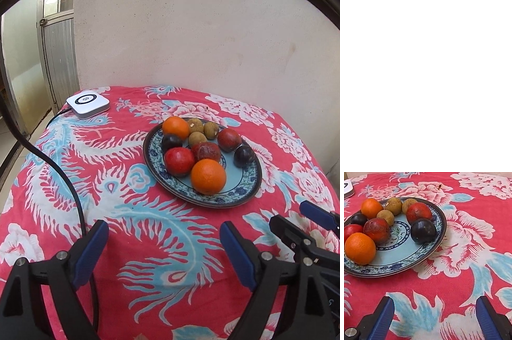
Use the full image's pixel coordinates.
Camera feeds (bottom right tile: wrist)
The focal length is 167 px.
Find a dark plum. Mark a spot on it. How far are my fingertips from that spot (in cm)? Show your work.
Where the fingertips would meet: pixel (437, 302), depth ≈ 12.9 cm
Dark plum: pixel (423, 231), depth ≈ 17.4 cm
Forward = object depth − fingertip depth = 17.4 − 12.9 = 4.5 cm
Right of the fingertips ≈ -1.4 cm
Down from the fingertips ≈ -6.4 cm
Straight-line distance = √(forward² + right² + down²) = √(4.5² + (-1.4)² + (-6.4)²) = 7.9 cm
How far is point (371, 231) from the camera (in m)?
0.174
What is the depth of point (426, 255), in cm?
16.1
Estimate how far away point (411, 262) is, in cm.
16.4
